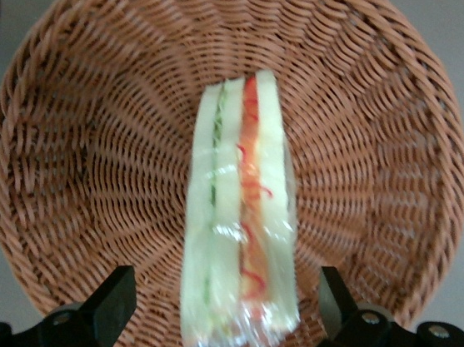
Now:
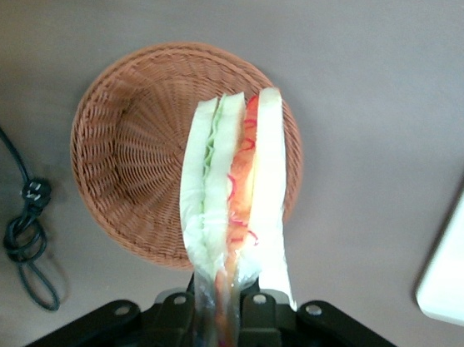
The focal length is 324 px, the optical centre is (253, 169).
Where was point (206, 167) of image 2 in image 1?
moved
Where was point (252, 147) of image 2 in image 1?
moved
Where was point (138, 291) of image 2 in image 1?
out of view
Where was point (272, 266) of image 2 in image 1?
moved
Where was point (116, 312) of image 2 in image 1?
on the gripper
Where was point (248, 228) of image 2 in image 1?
moved
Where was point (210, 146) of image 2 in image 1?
moved
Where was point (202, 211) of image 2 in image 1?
moved
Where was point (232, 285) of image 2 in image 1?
moved
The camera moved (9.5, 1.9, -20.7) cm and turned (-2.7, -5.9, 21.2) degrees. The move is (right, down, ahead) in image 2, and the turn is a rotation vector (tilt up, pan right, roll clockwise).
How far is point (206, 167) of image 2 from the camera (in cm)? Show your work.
Match in image 1: it moved, so can't triangulate
Depth by eye ≈ 14.5 cm
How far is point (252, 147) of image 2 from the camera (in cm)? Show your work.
Match in image 1: it moved, so can't triangulate
Depth by eye ≈ 14.9 cm
